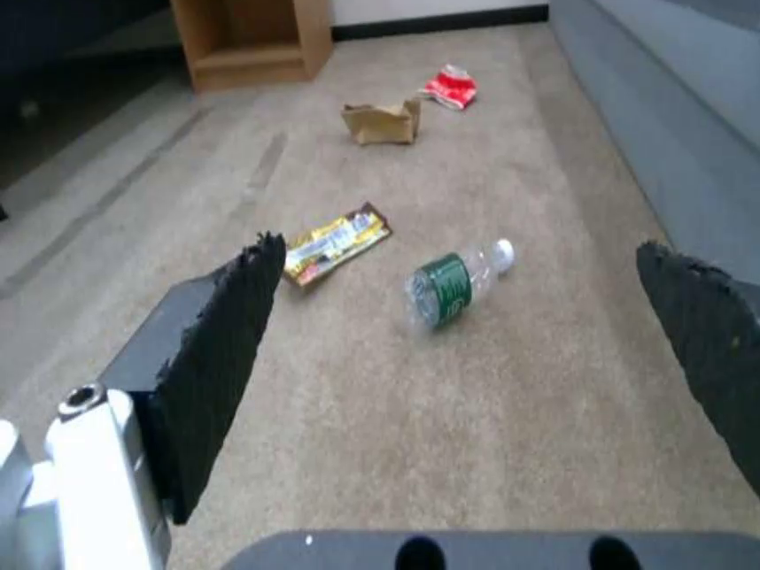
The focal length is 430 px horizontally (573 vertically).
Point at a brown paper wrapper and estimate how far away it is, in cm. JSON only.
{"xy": [370, 124], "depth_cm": 98.8}
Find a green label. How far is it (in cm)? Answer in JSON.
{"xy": [446, 272], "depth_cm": 54.7}
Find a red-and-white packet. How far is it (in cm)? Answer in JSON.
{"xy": [453, 88], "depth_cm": 116.5}
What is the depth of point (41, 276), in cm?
74.8
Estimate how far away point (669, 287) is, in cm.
10.9
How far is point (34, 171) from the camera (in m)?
1.08
